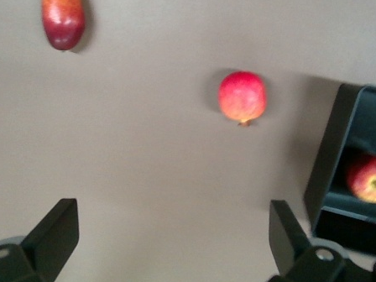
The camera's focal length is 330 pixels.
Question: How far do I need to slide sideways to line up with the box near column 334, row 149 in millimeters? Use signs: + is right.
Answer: 213

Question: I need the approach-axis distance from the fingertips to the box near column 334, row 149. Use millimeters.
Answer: 303

